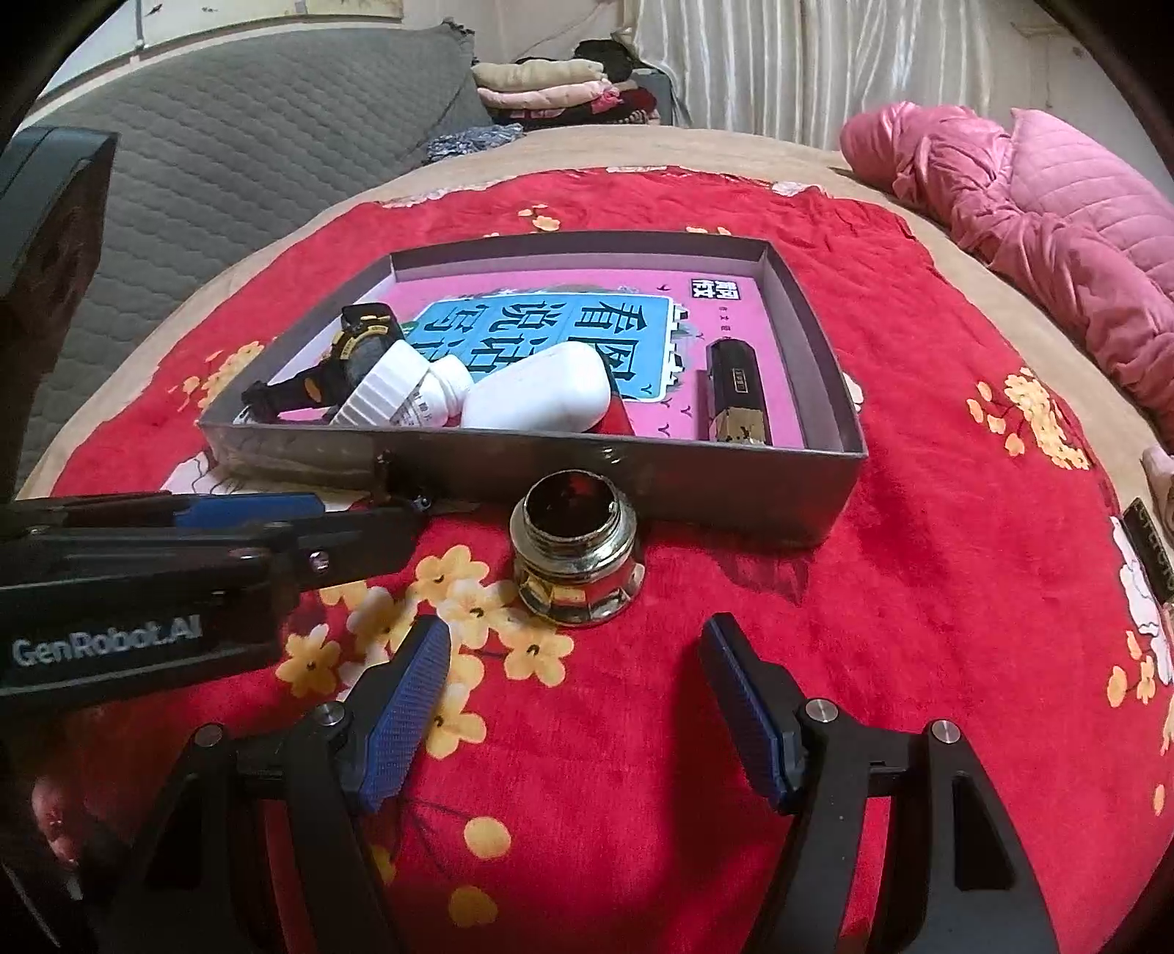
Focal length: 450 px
Where in 3D space is the shiny metal fitting, relative to the camera? Use the camera axes x right, y up, z backward and give the answer in cm. -> (-0.2, -0.8, -12.8)
Determine the vector, in cm, from the camera's origin to the white bottle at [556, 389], with components along x right, y up, z backward. -> (-0.8, 4.0, -15.6)
